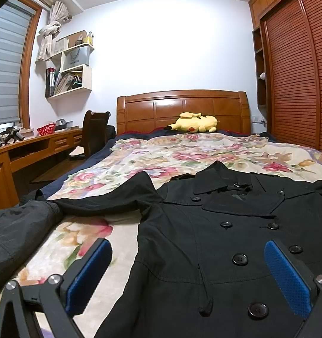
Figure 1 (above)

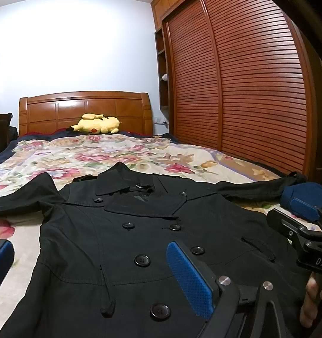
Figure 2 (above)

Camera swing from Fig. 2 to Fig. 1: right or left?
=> Left
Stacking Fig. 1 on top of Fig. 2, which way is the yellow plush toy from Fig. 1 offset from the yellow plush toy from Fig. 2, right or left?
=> Right
